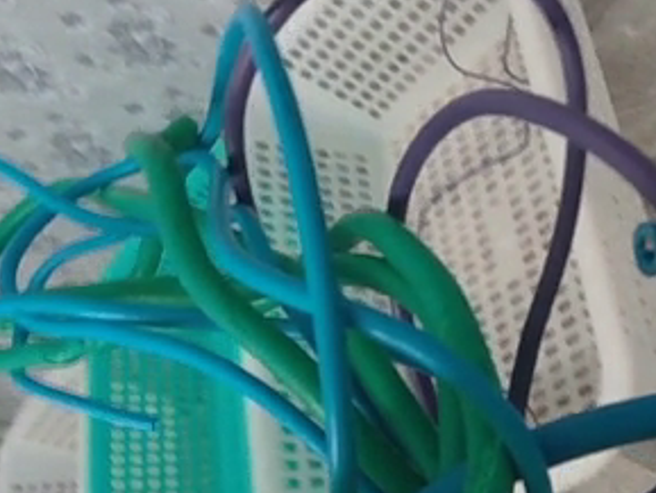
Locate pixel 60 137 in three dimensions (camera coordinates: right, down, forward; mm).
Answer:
(-194, -79, 690)

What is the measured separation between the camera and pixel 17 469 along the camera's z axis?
0.95m

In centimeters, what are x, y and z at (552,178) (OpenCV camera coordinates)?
(12.4, -3.8, 48.0)

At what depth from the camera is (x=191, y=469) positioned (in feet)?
2.46

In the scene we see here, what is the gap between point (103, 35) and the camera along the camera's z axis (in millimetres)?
620

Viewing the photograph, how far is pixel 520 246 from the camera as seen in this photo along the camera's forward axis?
0.49 metres

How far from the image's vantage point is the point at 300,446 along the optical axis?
0.51m

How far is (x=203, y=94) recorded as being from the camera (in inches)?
26.55

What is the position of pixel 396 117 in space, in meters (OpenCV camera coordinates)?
(0.049, -0.089, 0.620)

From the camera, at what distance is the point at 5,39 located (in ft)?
2.02

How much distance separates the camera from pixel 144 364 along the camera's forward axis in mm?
783

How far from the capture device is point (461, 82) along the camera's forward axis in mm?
568
